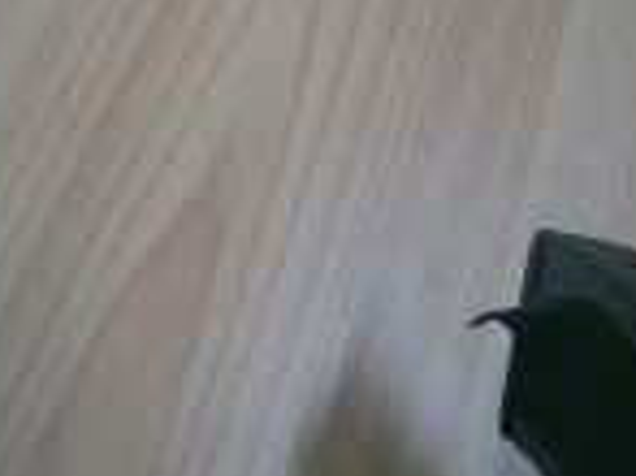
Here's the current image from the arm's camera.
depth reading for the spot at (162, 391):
11 cm
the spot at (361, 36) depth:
14 cm
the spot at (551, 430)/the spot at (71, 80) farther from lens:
The spot at (71, 80)
